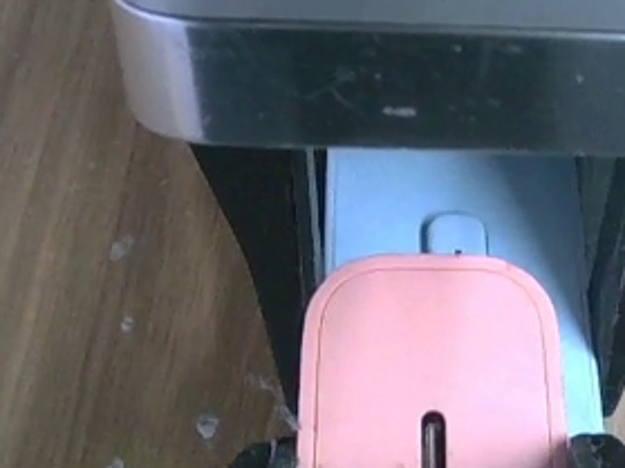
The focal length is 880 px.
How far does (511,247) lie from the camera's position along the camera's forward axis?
14.2cm

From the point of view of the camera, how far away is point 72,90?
192 millimetres

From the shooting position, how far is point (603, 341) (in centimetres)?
13.5

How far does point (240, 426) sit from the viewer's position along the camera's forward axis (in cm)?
17.0

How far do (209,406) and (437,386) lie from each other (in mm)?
88

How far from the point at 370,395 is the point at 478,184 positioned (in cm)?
6.5

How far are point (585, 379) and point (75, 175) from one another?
0.361 ft

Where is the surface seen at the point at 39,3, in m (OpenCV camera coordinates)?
(-0.059, -0.051, 0.198)

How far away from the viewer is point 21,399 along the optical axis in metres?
0.173

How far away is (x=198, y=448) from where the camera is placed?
16.9cm

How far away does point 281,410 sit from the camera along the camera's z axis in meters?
0.171

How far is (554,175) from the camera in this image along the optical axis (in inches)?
5.77

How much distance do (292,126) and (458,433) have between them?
0.147 feet

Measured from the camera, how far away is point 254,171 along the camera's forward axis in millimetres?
122

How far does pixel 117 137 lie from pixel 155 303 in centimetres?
3.7

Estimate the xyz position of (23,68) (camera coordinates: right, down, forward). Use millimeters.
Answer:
(-61, -35, 194)

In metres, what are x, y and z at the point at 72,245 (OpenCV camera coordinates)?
(-0.047, 0.002, 0.182)
